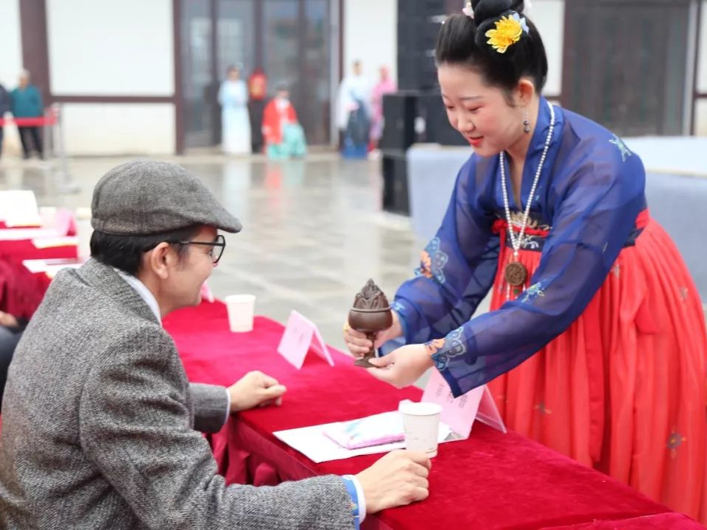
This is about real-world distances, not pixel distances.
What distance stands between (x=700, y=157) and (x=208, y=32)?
12.2 metres

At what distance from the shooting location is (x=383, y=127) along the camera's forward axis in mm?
8786

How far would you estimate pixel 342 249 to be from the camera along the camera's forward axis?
739cm

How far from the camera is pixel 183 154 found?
683 inches

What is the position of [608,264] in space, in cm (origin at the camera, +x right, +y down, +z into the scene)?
(46, 0, 173)

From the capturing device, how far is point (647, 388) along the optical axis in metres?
1.83

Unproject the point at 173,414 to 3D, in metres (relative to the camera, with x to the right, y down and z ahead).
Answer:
(-0.26, 0.21, 1.38)

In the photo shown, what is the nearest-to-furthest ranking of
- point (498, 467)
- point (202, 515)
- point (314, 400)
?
1. point (202, 515)
2. point (498, 467)
3. point (314, 400)

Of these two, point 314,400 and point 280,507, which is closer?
point 280,507

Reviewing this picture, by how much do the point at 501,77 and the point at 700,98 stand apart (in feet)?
63.9

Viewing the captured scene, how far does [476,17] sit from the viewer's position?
171 centimetres

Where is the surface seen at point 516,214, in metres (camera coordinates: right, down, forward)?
(0.32, -0.10, 1.90)

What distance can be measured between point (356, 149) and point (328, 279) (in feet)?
35.7

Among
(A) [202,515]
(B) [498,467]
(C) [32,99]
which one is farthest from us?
(C) [32,99]

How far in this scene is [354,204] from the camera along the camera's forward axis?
33.1 ft

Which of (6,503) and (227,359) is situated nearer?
(6,503)

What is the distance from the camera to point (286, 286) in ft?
19.9

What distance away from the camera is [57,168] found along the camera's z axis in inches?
547

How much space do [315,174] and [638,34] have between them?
9.14m

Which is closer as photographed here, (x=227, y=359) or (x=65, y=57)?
(x=227, y=359)

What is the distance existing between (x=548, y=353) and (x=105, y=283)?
89cm

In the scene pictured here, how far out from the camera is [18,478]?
143 cm

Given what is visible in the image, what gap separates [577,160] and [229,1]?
17.2m
